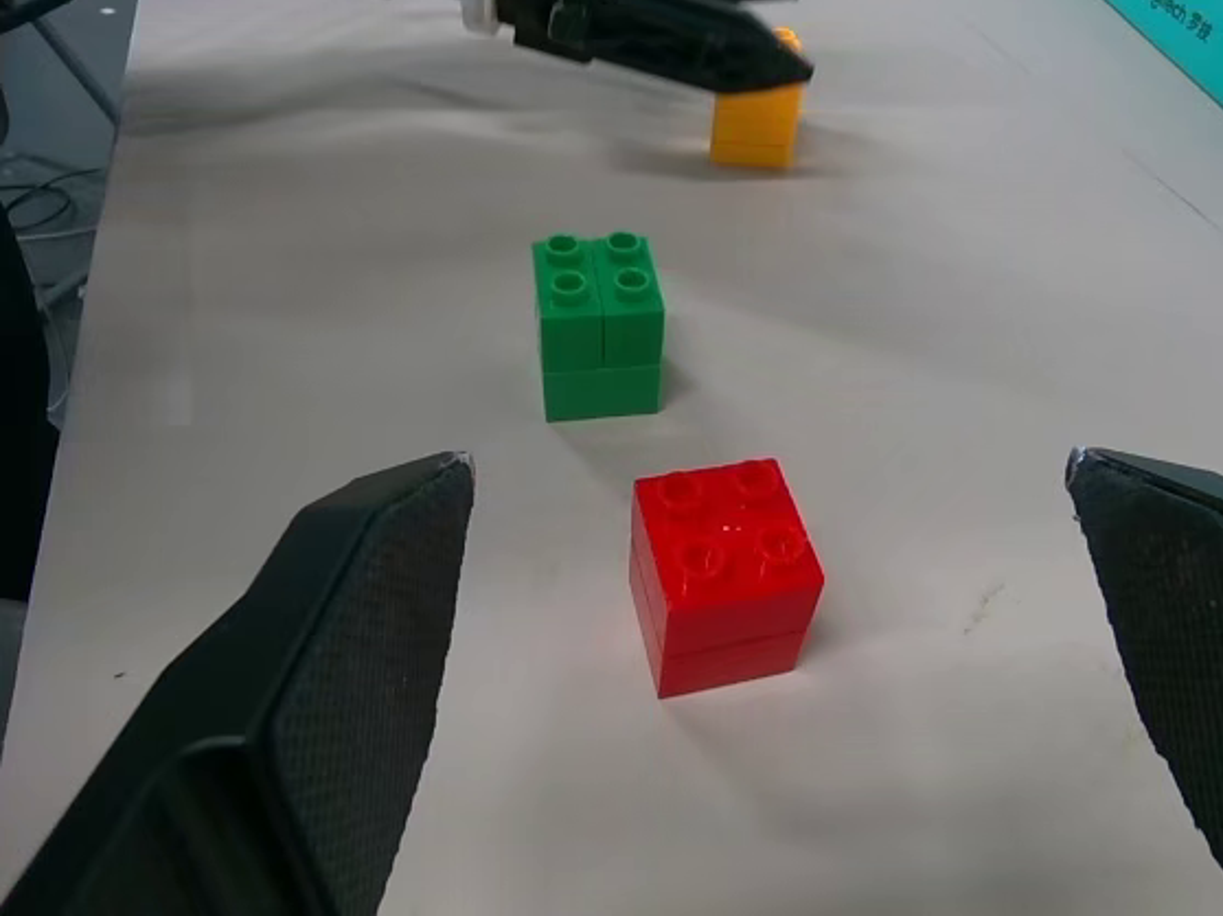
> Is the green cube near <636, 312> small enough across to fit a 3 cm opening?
yep
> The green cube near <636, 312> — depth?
20.9 cm
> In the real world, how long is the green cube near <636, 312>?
3.5 cm
